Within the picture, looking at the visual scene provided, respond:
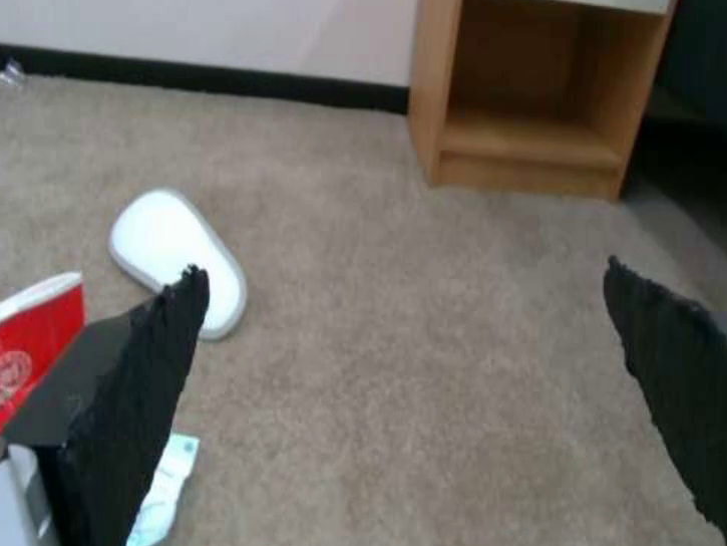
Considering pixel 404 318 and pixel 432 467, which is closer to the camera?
pixel 432 467

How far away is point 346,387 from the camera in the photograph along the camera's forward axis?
57.2 cm

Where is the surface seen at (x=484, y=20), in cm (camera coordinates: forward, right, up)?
(111.3, 27.4, 42.8)

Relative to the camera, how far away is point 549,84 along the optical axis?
1.175m

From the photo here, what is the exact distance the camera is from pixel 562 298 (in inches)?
29.24

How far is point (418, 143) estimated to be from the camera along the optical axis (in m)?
1.043

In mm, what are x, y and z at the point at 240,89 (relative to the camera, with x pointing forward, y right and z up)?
(1172, -293, 325)

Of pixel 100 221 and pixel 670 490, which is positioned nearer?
pixel 670 490

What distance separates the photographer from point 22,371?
478 millimetres

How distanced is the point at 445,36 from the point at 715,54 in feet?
1.444

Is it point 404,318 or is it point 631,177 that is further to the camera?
point 631,177

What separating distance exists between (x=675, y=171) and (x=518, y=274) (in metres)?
0.632

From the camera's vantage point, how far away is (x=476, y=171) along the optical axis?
3.140 feet

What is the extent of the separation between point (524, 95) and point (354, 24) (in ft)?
1.391

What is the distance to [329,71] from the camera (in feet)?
3.852

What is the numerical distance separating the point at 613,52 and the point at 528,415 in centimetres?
69.4

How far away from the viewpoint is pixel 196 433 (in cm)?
50.5

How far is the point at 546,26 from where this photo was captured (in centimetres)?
112.4

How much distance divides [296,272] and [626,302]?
0.622 m

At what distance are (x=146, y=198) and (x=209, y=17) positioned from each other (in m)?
0.521

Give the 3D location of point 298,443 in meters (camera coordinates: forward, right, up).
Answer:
(0.511, -0.069, -0.134)

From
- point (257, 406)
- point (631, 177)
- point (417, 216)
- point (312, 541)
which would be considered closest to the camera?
point (312, 541)

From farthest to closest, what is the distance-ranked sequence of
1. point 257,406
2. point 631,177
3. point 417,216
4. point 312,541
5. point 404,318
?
point 631,177, point 417,216, point 404,318, point 257,406, point 312,541
